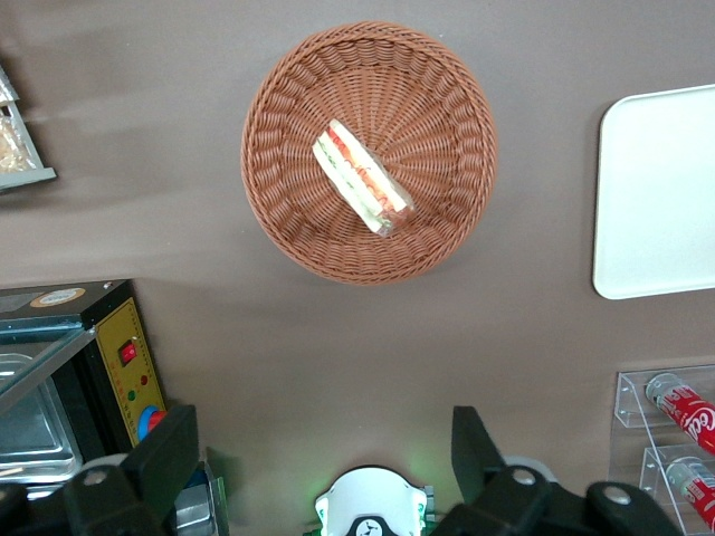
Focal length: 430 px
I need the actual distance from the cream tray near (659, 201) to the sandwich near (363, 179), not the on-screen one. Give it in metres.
roughly 0.400 metres
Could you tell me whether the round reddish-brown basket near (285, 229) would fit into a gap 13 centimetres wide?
no
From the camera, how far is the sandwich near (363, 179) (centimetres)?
Its depth is about 46.1 centimetres.
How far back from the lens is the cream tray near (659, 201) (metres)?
Looks like 0.562 metres.
